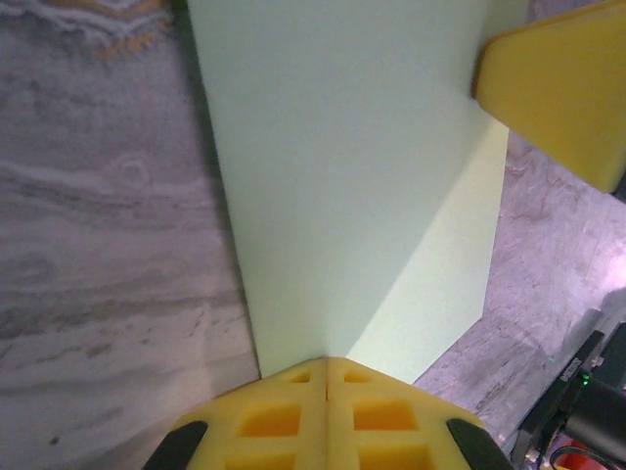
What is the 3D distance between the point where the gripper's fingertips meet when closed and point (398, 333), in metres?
0.031

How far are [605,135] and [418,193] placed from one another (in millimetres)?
39

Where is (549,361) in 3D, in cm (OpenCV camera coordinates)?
(18.2, 9.9, 29.9)

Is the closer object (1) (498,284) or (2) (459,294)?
(2) (459,294)

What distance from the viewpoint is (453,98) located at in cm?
9.1

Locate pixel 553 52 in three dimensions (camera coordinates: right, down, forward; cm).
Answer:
(4.7, -3.7, 7.6)

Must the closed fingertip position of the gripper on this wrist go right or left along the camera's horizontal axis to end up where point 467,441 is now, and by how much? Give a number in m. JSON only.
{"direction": "right", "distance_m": 0.021}

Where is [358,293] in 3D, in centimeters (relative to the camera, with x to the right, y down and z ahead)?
(1.0, 1.4, 9.3)

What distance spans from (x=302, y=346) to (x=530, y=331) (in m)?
0.193

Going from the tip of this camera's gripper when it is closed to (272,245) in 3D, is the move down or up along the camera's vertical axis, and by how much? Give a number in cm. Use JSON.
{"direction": "up", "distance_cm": 3.3}

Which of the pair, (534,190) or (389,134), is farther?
(534,190)

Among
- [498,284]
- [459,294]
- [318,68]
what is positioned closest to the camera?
[318,68]

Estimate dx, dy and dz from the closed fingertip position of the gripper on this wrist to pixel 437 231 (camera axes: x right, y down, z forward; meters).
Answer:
(0.033, -0.036, 0.016)

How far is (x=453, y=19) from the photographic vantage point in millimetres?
82

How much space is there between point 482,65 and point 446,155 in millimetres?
23

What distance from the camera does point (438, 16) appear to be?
0.257 ft

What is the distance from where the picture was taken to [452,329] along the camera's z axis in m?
0.141

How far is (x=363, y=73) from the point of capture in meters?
0.070

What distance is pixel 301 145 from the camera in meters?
0.066

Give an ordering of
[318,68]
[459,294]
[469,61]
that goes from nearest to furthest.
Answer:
[318,68] → [469,61] → [459,294]

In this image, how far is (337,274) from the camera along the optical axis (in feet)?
0.278

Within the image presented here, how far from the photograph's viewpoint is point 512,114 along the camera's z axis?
3.47 inches

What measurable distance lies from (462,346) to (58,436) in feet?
0.455

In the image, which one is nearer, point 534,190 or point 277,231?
point 277,231

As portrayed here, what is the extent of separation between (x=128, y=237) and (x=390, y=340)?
0.082m

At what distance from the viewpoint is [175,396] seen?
6.6 cm
